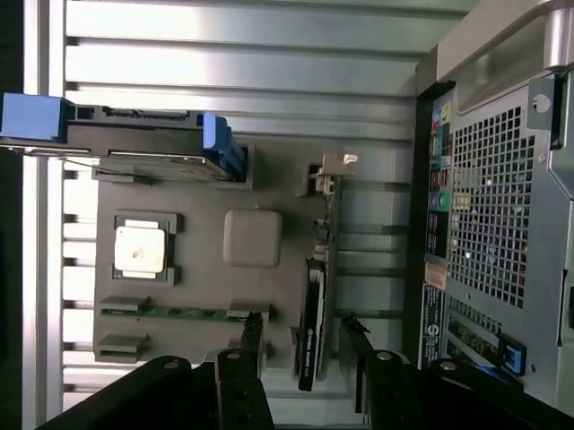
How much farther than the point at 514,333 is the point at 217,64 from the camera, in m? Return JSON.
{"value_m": 0.127}

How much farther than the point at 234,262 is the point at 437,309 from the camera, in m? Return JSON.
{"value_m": 0.135}

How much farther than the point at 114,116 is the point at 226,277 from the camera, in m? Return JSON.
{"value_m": 0.154}

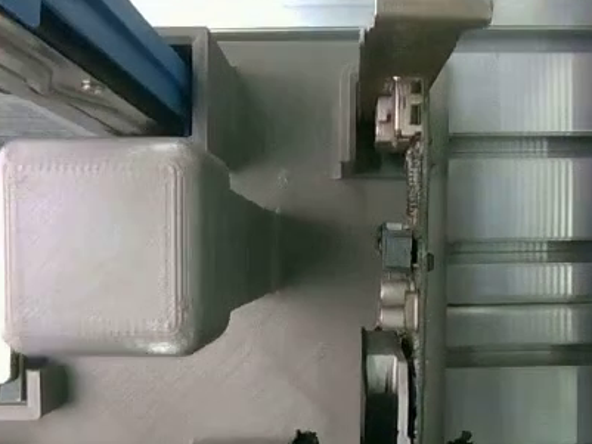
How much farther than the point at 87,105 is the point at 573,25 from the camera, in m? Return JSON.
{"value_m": 0.064}

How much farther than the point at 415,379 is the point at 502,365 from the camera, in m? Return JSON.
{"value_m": 0.075}

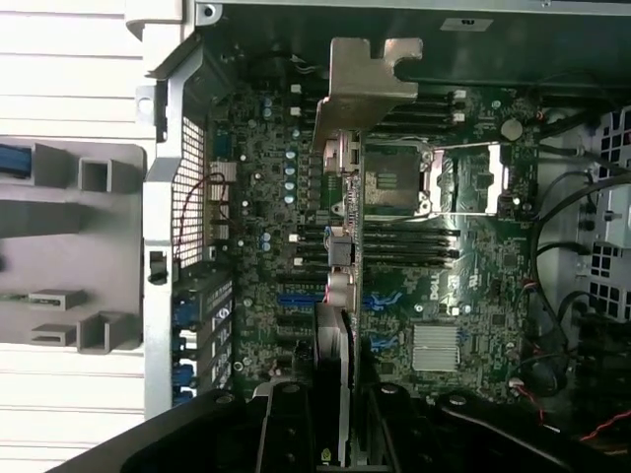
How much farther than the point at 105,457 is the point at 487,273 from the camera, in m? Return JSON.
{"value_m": 0.295}

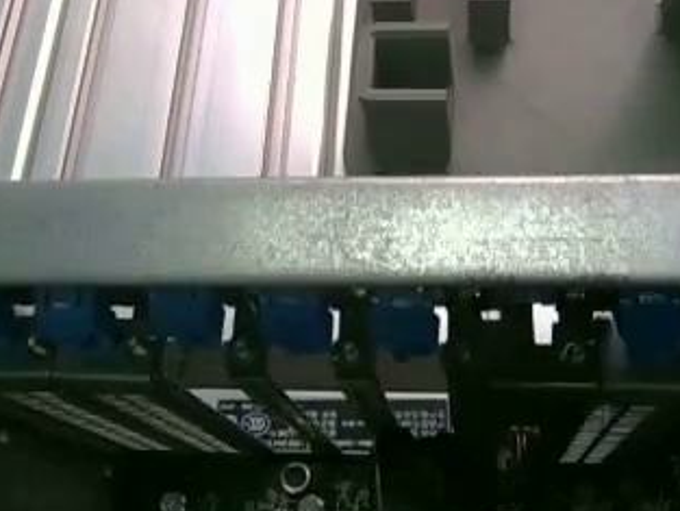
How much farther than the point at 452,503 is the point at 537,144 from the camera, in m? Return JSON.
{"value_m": 0.054}

